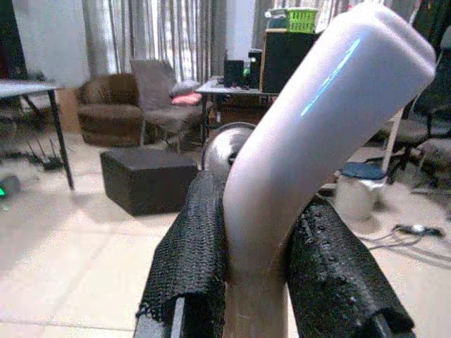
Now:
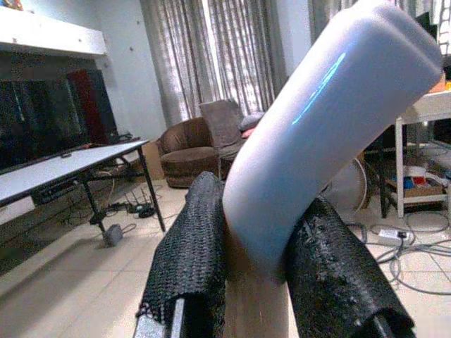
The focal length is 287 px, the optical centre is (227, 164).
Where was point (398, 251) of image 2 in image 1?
hidden
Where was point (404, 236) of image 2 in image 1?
hidden
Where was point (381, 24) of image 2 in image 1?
moved
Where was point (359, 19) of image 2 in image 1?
on the gripper
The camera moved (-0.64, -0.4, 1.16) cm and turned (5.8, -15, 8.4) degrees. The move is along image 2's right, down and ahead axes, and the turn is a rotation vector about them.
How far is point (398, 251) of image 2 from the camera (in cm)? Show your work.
In image 1: hidden, so can't triangulate
Depth by eye: about 124.8 cm
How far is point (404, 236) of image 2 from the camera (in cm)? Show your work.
In image 1: hidden, so can't triangulate
Depth by eye: about 129.1 cm
